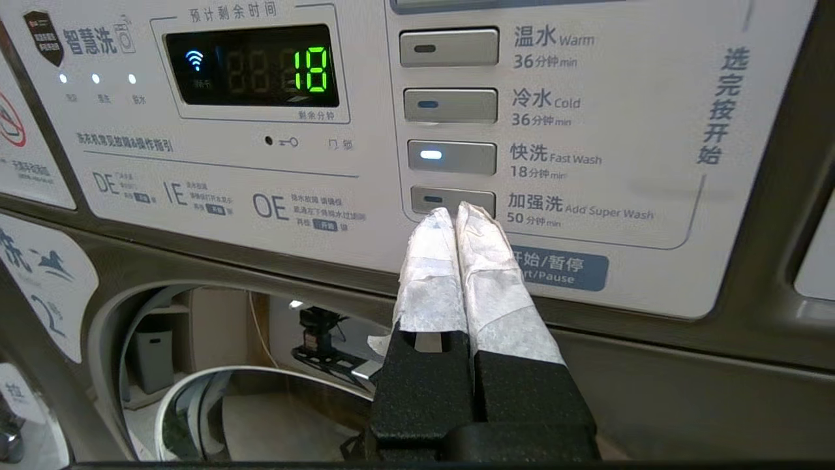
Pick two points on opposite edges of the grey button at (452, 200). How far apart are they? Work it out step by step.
Physical span ≈ 3.0 cm
Edges: (411, 200), (495, 201)
Apparent span = √((495 - 411)² + (201 - 200)²) = 84 px
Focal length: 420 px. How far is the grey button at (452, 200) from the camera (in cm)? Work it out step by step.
Depth = focal length × physical span / apparent span = 420 × 3.0 / 84 = 15.0 cm
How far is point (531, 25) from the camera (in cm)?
11.3
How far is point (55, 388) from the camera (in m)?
0.503
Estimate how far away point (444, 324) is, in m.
0.089
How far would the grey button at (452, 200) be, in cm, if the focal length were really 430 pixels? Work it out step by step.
Depth = focal length × physical span / apparent span = 430 × 3.0 / 84 = 15.4 cm
